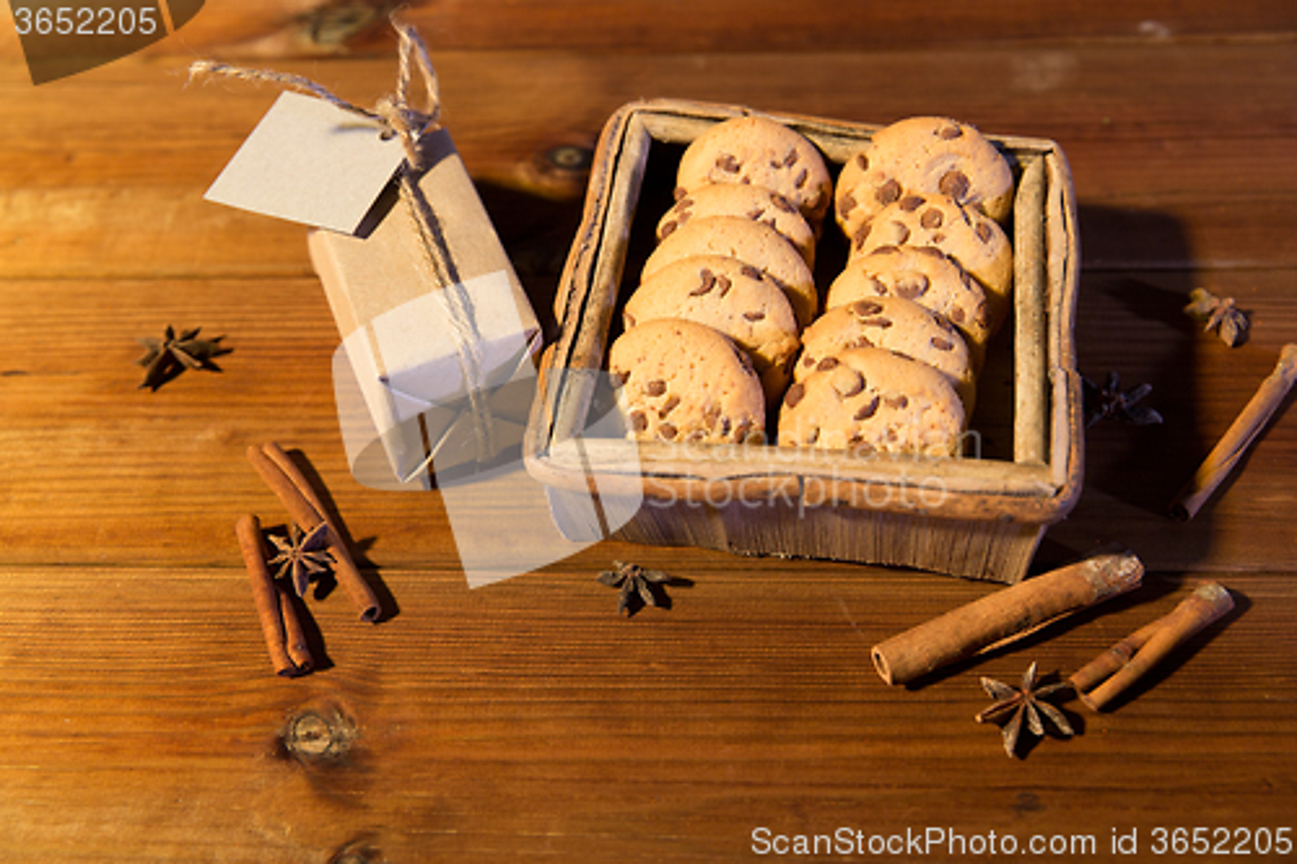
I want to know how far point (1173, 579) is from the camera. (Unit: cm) Estimated at 49.5 centimeters.
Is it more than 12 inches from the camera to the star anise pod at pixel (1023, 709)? yes
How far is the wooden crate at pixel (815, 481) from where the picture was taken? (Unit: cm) I'd estimate 43.6 centimeters.
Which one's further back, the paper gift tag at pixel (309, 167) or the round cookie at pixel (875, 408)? The paper gift tag, it's more distant.
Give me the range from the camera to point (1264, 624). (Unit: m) 0.483 meters.
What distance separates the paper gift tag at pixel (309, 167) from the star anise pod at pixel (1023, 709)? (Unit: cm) 32.8 centimeters or so.
